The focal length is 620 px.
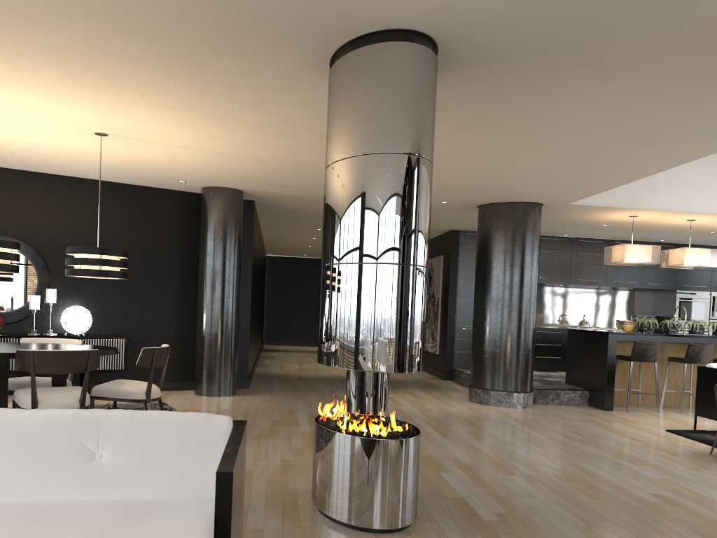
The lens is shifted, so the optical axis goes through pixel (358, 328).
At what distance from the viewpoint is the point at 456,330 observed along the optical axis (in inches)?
442

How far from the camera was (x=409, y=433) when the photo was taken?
11.7ft

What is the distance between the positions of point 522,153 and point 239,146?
2672 mm

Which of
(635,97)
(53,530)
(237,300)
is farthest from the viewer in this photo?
(237,300)

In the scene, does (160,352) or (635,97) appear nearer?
(635,97)

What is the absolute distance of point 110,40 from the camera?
3607mm

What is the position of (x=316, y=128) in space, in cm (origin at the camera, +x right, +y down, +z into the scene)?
(-36, -168, 521)

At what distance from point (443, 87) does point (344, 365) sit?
204 centimetres

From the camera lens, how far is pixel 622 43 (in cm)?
335

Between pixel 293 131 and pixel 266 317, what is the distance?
45.5 feet

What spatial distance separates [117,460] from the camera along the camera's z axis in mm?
2309

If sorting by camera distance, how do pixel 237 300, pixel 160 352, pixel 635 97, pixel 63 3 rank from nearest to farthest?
pixel 63 3 < pixel 635 97 < pixel 160 352 < pixel 237 300

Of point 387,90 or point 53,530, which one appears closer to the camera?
point 53,530

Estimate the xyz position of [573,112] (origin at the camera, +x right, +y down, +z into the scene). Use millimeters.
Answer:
(1570, -1578, 4521)

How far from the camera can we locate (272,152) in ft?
20.0

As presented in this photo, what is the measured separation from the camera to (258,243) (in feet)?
37.1

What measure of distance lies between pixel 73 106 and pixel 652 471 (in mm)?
5520

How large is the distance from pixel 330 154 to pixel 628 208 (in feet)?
19.8

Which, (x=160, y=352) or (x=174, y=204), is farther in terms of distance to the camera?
(x=174, y=204)

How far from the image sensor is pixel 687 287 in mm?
11790

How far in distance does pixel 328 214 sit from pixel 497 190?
14.4ft

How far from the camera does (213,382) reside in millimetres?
8086

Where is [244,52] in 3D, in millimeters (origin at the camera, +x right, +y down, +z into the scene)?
(-682, -1650, 3705)
